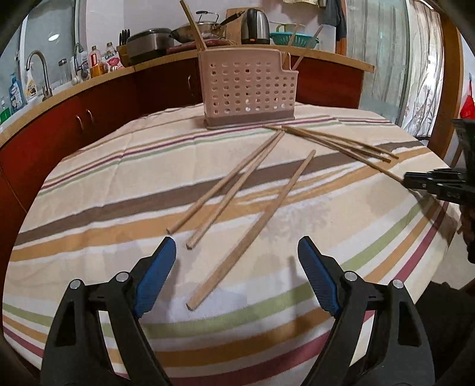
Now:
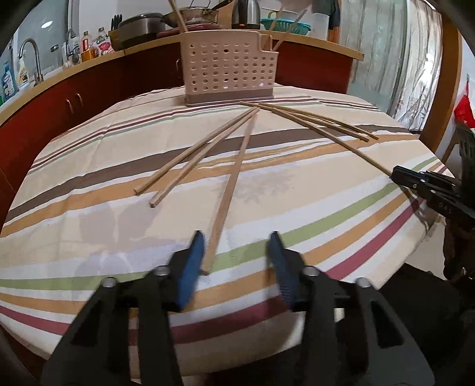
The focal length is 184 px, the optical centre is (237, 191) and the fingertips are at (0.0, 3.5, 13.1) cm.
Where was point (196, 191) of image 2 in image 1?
[237, 231]
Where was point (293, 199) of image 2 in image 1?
[333, 234]
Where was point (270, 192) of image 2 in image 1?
[310, 229]
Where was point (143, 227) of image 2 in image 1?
[182, 271]
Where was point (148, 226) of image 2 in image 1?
[187, 270]
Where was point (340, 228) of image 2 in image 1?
[378, 258]
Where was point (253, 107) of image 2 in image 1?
[278, 130]
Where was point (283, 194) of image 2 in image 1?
[322, 230]
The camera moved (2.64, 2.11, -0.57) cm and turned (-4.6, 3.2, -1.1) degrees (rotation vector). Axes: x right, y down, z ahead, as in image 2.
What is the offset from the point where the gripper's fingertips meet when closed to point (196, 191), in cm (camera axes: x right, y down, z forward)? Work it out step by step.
Match in image 1: (237, 231)
Lens distortion: small
Without the rotation = (237, 231) rotated by (4.6, -3.2, 1.1) degrees = (226, 216)
Disparity in x = 226 - 196 = 30 px
Pixels from centre = 226 - 237 = -11 px
Depth = (focal length × move right - pixels from centre × move ahead) / disparity = (184 × 2.64 - (-11) × (-0.57)) / 30 = (485.76 - 6.27) / 30 = 479.49 / 30 = 16.0 cm
Right of the camera = (x - centre x) × depth / focal length = (196 - 237) × 16.0 / 184 = -3.6 cm
Down from the camera = (y - centre y) × depth / focal length = (191 - 191) × 16.0 / 184 = 0.0 cm
Offset = (right, down, depth) - fingertips = (-3.6, 0.0, 16.0) - (0.0, 3.5, 13.1) = (-3.6, -3.5, 2.9) cm
Between the fingers? no
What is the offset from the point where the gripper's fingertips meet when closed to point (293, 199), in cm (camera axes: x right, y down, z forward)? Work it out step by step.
Match in image 1: (333, 234)
Lens distortion: too large to triangulate
Depth by eye ≈ 15.7 cm
Right of the camera = (x - centre x) × depth / focal length = (293 - 237) × 15.7 / 184 = 4.8 cm
Down from the camera = (y - centre y) × depth / focal length = (199 - 191) × 15.7 / 184 = 0.7 cm
Offset = (right, down, depth) - fingertips = (4.8, 0.7, 15.7) - (0.0, 3.5, 13.1) = (4.8, -2.8, 2.6) cm
Between the fingers? no
